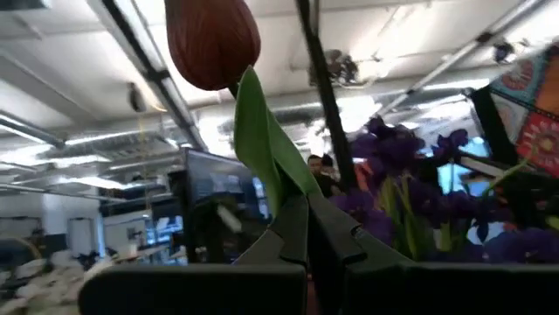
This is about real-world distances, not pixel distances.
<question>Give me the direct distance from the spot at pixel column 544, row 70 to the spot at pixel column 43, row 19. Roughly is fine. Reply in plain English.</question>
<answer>As the crow flies, the spot at pixel column 544, row 70 to the spot at pixel column 43, row 19 is 3.7 meters.</answer>
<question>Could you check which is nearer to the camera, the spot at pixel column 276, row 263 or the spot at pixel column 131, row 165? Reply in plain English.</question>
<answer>Of the two, the spot at pixel column 276, row 263 and the spot at pixel column 131, row 165, the one nearest the camera is the spot at pixel column 276, row 263.</answer>
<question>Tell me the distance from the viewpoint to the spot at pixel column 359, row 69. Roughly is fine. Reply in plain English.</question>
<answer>The photo places the spot at pixel column 359, row 69 at a depth of 4.0 meters.</answer>
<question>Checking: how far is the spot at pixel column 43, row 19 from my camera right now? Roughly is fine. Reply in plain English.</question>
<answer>Judging by eye, the spot at pixel column 43, row 19 is 2.4 meters from the camera.</answer>
